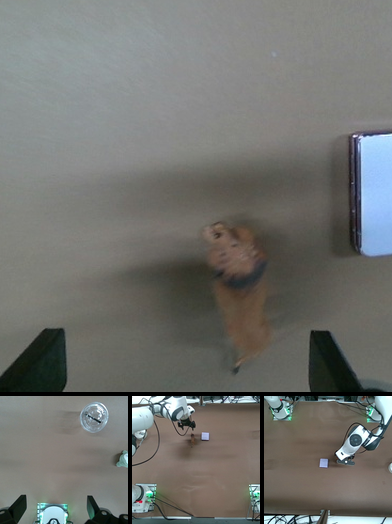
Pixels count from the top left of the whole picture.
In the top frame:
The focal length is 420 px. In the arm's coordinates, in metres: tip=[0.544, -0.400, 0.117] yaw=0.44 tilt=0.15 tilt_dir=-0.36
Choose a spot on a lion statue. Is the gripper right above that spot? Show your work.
Lion statue: at (239, 289)
Going straight down, the gripper lands at: (180, 240)
Gap right in the image ≈ 0.032 m
Gap up in the image ≈ -0.010 m
Image right, in the arm's axes = (cos(yaw), sin(yaw)) = (cos(0.44), sin(0.44)) = (0.905, 0.426)
Image up, in the arm's axes = (-sin(yaw), cos(yaw)) = (-0.426, 0.905)
Move = gap right × image right + gap up × image up = 0.032 × (0.905, 0.426) + (-0.010) × (-0.426, 0.905) = (0.033, 0.005) m
Goal = tip + move = (0.544, -0.400) + (0.033, 0.005) = (0.577, -0.395) m
Length of the move = √(0.033² + 0.005²) = 0.033 m
Lined up (within 0.02 m)? 0.033 ≥ 0.02, so no
